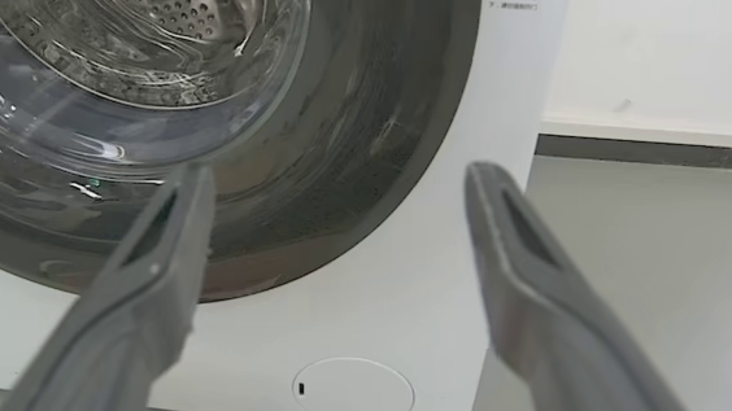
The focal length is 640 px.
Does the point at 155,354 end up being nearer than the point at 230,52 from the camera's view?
Yes

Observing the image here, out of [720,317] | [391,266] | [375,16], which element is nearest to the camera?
[375,16]

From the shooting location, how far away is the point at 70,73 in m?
0.49

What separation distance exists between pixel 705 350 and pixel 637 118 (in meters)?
0.43

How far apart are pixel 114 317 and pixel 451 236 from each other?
43.7 centimetres

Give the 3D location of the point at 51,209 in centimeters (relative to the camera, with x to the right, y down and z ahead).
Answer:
(-24.6, 0.3, 48.9)

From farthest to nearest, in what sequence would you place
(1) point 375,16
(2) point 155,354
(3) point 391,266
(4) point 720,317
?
(4) point 720,317 → (3) point 391,266 → (1) point 375,16 → (2) point 155,354

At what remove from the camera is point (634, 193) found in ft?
3.62

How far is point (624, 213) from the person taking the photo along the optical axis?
1055 mm

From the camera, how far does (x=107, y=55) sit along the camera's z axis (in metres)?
0.49

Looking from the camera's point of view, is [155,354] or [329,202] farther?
[329,202]

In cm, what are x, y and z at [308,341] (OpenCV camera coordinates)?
(-5.5, 12.3, 59.9)

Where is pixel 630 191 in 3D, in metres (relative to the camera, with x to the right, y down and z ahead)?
(0.440, -0.027, 1.108)

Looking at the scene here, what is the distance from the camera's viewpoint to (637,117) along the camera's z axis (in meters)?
1.11

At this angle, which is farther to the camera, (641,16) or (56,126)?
(641,16)

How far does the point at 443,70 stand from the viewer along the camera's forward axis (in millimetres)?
373

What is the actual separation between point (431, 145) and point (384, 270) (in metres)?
0.17

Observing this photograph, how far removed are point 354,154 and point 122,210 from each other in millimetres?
192

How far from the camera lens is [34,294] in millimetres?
586

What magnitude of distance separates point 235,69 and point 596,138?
32.94 inches

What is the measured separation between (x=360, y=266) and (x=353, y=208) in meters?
0.11

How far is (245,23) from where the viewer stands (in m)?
0.46

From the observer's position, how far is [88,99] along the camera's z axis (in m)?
0.50
